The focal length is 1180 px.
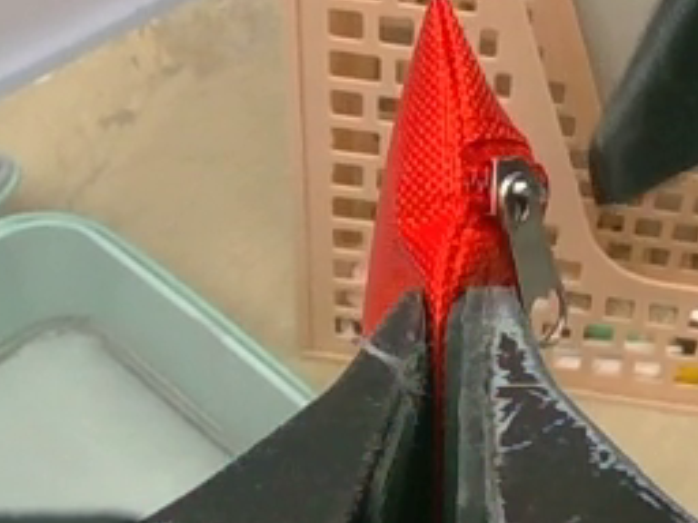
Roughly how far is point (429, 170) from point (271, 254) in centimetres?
52.9

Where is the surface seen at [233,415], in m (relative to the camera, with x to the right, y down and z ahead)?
(-0.050, 0.068, 0.555)

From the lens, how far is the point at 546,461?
0.302 feet

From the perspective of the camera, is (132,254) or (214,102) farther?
(214,102)

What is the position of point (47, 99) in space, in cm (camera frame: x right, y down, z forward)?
(-18.9, -10.6, 77.6)

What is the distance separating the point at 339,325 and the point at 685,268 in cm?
19.2

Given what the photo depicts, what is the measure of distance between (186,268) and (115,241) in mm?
104

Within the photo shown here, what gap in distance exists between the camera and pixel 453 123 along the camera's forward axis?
0.150 metres

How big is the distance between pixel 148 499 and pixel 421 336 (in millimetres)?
454

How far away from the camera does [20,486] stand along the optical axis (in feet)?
1.870

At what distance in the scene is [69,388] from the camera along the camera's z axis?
60.5 centimetres

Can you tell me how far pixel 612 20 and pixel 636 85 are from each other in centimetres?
37.5

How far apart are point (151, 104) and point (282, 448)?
69.5 cm

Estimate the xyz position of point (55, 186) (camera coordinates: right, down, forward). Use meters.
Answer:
(-0.168, -0.046, 0.718)

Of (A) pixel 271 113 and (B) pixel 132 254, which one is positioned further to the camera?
(A) pixel 271 113

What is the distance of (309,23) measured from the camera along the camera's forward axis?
0.472 metres

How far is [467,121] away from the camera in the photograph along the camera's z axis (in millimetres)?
150

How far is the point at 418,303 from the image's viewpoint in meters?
0.141

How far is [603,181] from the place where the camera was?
18.6 cm

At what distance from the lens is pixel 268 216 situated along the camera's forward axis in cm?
69.9
